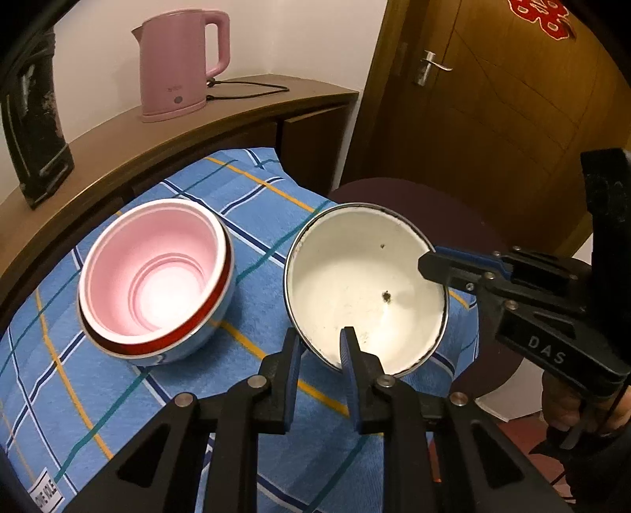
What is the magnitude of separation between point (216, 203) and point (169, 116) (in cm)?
26.7

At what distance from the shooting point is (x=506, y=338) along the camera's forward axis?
0.081m

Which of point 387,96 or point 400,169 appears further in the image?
point 400,169

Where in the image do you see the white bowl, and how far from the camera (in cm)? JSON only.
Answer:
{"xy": [363, 284], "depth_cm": 17.1}

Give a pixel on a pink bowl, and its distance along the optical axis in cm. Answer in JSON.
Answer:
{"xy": [158, 272], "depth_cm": 17.8}

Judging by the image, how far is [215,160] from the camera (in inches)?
12.47

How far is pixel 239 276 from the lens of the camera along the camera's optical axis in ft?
0.685

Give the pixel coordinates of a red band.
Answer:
(176, 333)

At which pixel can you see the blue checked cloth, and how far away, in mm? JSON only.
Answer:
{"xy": [245, 197], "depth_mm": 271}

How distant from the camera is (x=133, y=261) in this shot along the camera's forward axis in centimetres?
16.3

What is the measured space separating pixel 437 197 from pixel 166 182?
67.1cm

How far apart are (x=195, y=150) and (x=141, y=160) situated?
3.95 inches

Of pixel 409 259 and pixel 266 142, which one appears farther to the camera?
pixel 266 142

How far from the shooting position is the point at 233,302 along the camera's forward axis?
0.193 m

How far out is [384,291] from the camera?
0.170 metres

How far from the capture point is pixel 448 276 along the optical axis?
0.419ft

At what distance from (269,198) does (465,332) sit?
0.264m

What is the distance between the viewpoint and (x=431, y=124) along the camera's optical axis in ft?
2.297

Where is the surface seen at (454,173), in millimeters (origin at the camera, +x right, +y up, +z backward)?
(525, 374, -764)

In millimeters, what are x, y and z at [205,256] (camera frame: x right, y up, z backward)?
(-89, 12, -178)
